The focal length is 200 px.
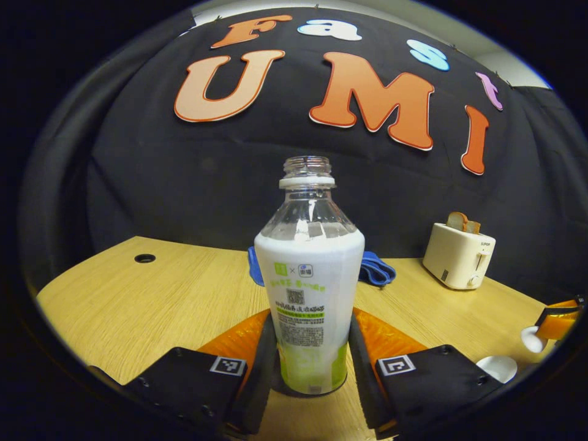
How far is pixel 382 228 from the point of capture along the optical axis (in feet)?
1.660

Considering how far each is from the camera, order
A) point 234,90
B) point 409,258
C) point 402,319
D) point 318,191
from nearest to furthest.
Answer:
point 318,191 → point 402,319 → point 234,90 → point 409,258

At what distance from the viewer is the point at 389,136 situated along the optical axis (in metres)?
0.411

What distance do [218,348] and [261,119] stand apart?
45.3 cm

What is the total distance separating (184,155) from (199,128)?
0.272 ft

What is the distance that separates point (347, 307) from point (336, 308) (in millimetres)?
10

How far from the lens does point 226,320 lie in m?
0.225

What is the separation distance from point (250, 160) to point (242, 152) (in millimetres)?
30

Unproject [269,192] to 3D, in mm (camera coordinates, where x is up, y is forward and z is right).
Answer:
(75, 449, -58)

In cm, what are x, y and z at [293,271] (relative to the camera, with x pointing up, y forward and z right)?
(-2.7, 8.8, -0.1)

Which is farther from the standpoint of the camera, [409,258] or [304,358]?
[409,258]

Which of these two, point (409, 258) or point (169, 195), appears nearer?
point (169, 195)

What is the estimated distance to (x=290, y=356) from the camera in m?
0.108

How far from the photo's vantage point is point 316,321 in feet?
0.309

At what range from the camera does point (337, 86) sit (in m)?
0.359

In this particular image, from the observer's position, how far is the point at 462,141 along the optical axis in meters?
0.413

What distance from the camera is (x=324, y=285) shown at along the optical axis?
8.8 cm

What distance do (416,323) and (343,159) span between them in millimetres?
414

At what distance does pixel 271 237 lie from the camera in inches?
3.67

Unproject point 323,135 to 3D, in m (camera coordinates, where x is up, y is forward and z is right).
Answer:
(0.221, 0.404, 0.064)

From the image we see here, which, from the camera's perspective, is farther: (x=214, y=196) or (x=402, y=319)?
(x=214, y=196)

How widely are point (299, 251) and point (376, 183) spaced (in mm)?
442

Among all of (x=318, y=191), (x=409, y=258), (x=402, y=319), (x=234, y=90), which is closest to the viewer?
(x=318, y=191)
